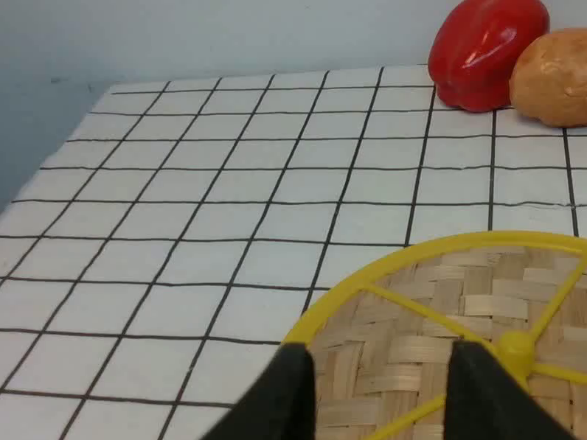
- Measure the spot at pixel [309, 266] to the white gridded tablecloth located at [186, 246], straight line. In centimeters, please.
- 8.6cm.
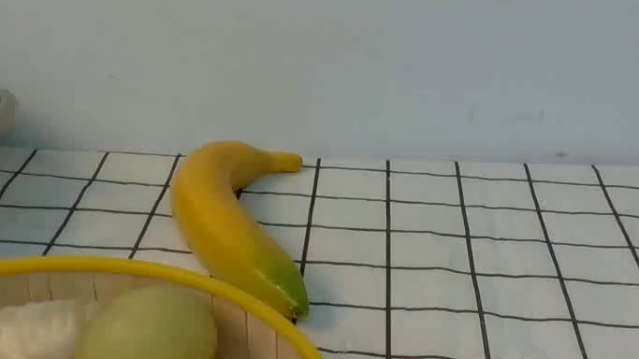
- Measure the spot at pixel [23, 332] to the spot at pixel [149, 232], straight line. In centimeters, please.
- 16.1cm.
